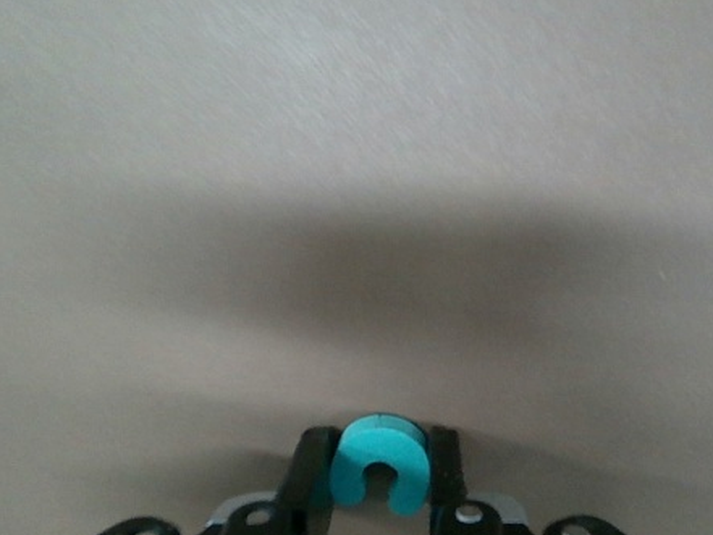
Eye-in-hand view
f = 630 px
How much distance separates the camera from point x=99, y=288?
The camera depth at point x=99, y=288 is 16.2cm.
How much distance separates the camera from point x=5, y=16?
The camera depth at point x=5, y=16 is 15.2cm.
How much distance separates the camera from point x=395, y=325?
The camera depth at point x=395, y=325 is 15.7cm.
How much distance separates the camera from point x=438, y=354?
The camera depth at point x=438, y=354 is 15.8cm.
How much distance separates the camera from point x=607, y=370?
The camera depth at point x=607, y=370 is 15.5cm.
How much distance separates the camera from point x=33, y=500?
The camera depth at point x=33, y=500 is 17.4cm.
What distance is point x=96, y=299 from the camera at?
The depth of point x=96, y=299 is 16.3cm.
